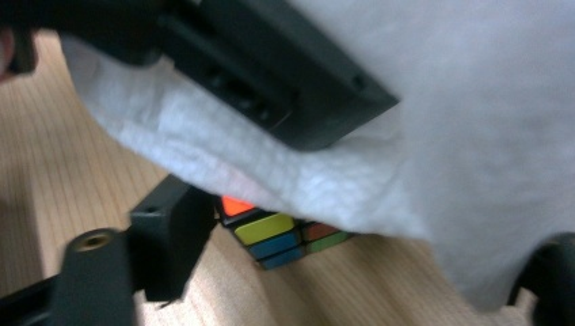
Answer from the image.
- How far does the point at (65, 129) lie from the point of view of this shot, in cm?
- 16.7 centimeters.
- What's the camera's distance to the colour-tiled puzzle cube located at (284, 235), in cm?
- 10.2 centimeters.
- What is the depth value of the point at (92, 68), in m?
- 0.060 meters.
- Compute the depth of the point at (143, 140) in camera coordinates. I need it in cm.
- 7.3 centimeters.
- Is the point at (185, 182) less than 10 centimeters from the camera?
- Yes.
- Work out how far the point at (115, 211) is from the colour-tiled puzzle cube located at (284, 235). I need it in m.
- 0.087 meters.
